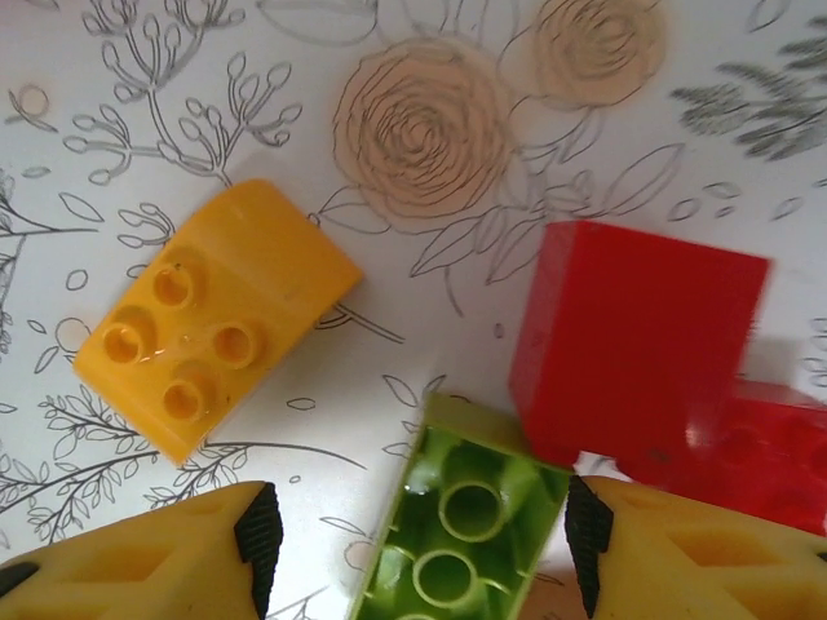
how far left right up down to get on the green brick
[inches]
0.4 inches to the right and 0.4 inches down
remaining gripper advance to the green brick? [inches]
~0.3 inches
